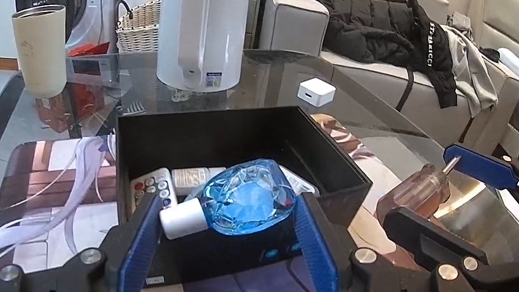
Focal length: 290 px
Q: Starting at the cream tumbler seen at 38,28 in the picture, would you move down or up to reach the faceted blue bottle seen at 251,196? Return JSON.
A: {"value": "down"}
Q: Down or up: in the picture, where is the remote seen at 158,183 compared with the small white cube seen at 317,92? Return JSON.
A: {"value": "down"}
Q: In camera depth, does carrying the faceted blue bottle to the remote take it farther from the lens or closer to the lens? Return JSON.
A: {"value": "farther"}
